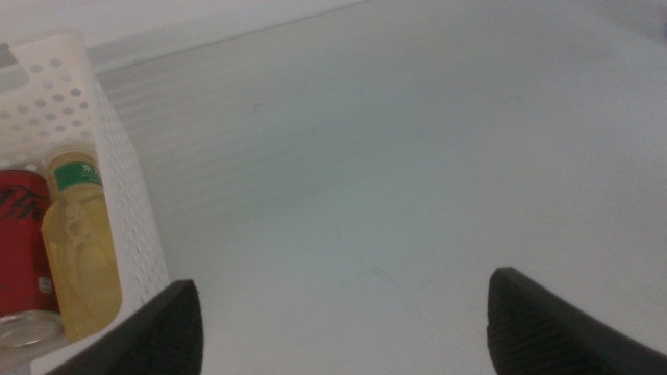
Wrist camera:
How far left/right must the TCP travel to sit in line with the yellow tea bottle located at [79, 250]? 18 cm to the left, more or less.
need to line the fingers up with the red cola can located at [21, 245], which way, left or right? Left for the red cola can located at [21, 245].
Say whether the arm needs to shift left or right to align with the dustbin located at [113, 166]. For the dustbin located at [113, 166], it's left.
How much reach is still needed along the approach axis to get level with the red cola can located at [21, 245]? 20 cm in the pointing direction.
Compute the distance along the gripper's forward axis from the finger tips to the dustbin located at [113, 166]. 20 cm from the fingertips.
